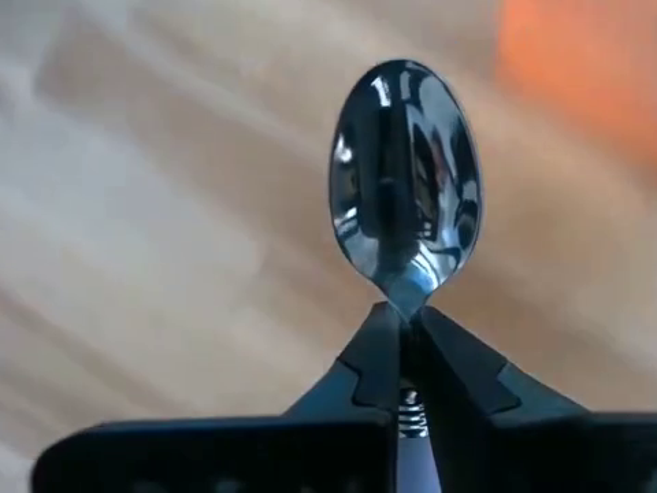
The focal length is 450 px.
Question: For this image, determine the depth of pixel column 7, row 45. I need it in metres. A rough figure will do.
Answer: It's roughly 0.19 metres from the lens.

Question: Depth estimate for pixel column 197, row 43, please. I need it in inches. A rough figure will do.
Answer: Estimated at 7 inches.

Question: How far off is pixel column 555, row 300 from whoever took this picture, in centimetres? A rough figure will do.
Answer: I'd say 17 centimetres.

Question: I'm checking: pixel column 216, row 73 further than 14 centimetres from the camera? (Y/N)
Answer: Y

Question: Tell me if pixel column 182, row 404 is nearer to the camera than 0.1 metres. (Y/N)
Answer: N

